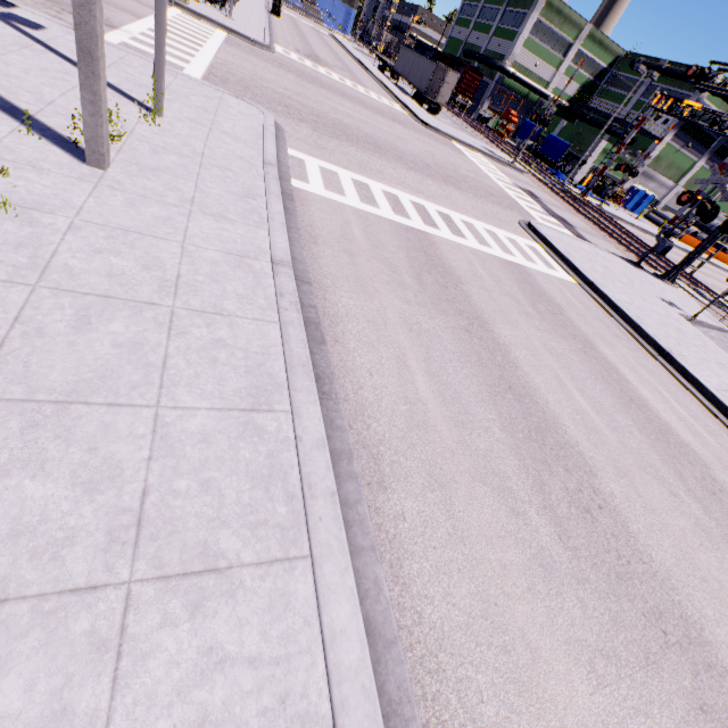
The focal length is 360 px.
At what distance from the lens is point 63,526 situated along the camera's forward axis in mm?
2467

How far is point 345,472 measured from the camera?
3.85 meters

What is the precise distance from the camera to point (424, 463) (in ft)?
14.6

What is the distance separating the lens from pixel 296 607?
2.67 m

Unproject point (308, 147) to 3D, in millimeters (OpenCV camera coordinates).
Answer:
(-1794, -7046, 11836)

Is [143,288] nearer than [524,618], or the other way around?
[524,618]

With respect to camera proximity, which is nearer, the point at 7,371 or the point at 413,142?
the point at 7,371

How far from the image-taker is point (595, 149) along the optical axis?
1754 inches

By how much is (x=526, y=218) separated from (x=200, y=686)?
20.2m

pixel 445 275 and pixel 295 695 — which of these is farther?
pixel 445 275

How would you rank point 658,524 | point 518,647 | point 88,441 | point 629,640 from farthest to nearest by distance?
point 658,524 → point 629,640 → point 518,647 → point 88,441

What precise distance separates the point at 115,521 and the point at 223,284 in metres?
3.17

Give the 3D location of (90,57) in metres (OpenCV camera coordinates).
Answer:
(-3.56, -3.99, 4.74)

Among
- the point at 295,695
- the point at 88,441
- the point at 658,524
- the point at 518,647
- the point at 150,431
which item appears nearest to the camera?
the point at 295,695

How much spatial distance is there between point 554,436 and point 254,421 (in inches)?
191

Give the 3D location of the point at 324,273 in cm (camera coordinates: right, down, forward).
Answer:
(-72, -166, 667)

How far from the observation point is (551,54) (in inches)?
1980

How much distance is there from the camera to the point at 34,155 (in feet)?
17.2

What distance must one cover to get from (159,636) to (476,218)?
585 inches

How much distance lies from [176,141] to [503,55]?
62.7m

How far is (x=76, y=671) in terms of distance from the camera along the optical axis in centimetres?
204

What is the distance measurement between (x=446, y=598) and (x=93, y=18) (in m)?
7.75

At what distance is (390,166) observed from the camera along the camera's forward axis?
1441cm
